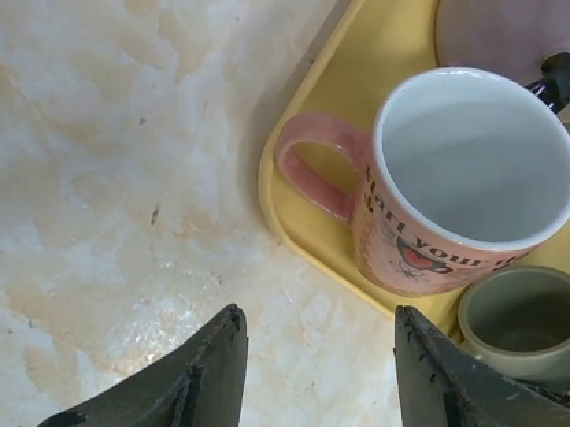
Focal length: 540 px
range to the surface at column 333, row 32:
222 mm
range to the surface at column 277, row 192:
224 mm
range to the surface at column 182, row 288:
211 mm
